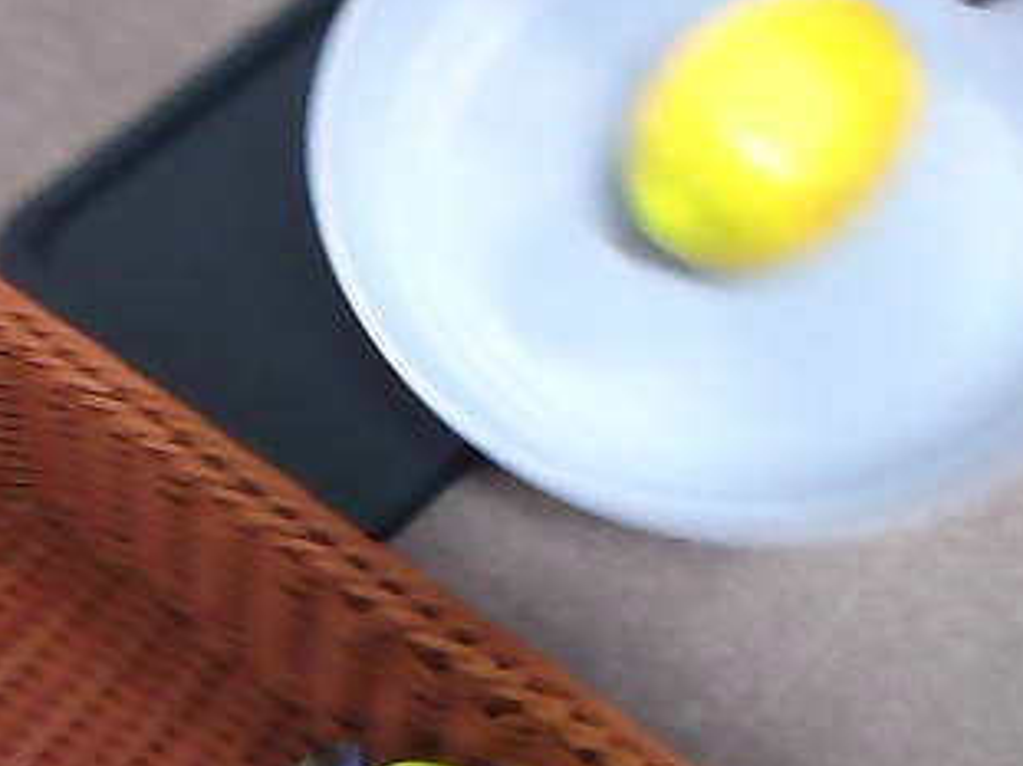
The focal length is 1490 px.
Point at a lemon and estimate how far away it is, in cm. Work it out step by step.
Location: (777, 113)
Edge pixels: (654, 239), (882, 12)
Size in pixels = √((882 − 654)² + (239 − 12)²) = 322 px
True size ≈ 8.6 cm
Depth = focal length × true size / size in pixels = 1490 × 8.6 / 322 = 39.8 cm
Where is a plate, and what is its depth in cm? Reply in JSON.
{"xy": [843, 392], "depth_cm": 43.1}
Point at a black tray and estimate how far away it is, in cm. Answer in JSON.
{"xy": [169, 244], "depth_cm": 46.2}
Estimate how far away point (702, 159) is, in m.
0.387
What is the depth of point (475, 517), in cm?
42.4
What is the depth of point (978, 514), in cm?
42.7
